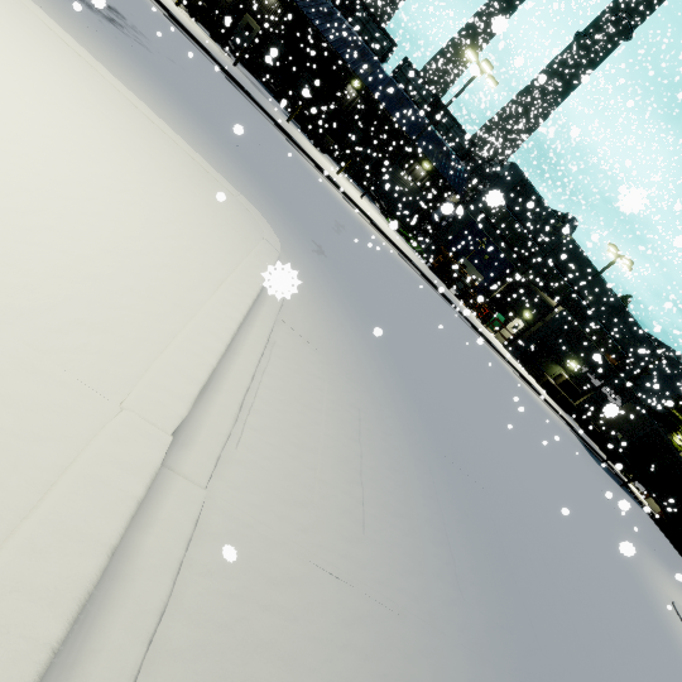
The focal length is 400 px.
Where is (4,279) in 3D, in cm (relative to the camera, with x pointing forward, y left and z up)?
(237, 191, 35)

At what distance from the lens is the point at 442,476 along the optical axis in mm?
5720

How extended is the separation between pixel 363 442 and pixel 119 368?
290 centimetres

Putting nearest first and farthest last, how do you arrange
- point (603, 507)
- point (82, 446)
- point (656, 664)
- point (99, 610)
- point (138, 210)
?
point (99, 610), point (82, 446), point (138, 210), point (656, 664), point (603, 507)

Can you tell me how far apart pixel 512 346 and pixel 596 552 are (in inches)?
883

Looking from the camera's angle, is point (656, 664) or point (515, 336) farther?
point (515, 336)

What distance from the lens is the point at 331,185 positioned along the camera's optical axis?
20.8m

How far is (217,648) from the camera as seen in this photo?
82.3 inches

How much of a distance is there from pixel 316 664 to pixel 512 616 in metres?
3.13

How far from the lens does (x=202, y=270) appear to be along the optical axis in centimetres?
412

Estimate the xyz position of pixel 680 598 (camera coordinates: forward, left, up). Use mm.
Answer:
(13727, -11907, -8999)

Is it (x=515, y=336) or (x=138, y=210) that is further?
(x=515, y=336)

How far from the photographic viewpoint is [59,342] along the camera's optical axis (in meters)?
2.34

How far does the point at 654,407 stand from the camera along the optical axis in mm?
56158

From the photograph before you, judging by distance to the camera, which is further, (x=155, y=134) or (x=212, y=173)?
(x=212, y=173)

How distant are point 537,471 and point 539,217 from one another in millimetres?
29374

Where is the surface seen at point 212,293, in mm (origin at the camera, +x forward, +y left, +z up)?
(3946, 1225, 458)

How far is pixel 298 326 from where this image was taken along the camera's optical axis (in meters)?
5.61

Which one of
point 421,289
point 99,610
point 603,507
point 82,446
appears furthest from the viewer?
point 421,289

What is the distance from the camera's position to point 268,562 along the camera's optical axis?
2662mm

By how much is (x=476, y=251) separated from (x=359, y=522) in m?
34.9

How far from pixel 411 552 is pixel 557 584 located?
3.93 m

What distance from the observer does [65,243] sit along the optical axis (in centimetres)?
292
